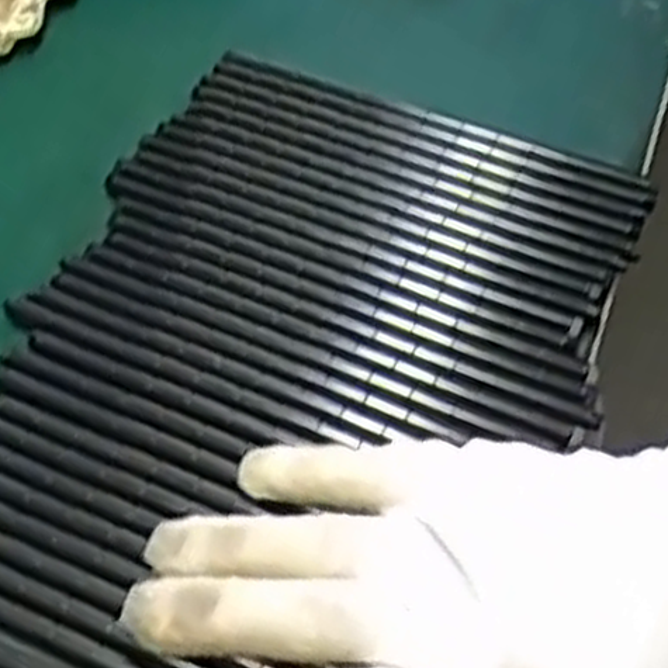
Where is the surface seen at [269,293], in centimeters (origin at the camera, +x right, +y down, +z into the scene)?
(-2.2, -1.4, 37.5)

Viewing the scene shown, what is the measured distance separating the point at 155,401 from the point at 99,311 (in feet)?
0.134

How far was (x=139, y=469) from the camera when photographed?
33.7 cm

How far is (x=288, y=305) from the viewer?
37.3 cm

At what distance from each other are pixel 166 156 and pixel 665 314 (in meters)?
1.732

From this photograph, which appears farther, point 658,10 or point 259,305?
point 658,10

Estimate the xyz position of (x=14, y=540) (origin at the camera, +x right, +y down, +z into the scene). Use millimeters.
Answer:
(-91, 59, 322)

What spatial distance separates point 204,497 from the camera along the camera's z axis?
33.2 cm

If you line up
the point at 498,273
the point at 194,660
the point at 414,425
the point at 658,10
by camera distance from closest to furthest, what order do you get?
1. the point at 194,660
2. the point at 414,425
3. the point at 498,273
4. the point at 658,10

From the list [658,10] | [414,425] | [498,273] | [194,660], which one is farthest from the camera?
[658,10]

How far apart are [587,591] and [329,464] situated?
0.076 meters

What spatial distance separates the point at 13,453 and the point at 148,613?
7.3 centimetres

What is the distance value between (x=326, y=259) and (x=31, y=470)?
121 mm

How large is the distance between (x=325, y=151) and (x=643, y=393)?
70.43 inches

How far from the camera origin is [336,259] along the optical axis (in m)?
0.385

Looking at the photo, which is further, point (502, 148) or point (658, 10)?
point (658, 10)

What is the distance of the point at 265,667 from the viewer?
11.91 inches

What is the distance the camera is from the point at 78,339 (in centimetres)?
36.3

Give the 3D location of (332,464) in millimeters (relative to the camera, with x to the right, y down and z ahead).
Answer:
(-1, 36, 321)

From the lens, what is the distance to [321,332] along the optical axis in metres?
0.368

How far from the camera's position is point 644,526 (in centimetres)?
29.7

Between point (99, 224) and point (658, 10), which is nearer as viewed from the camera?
point (99, 224)

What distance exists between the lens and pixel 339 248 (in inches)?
15.30
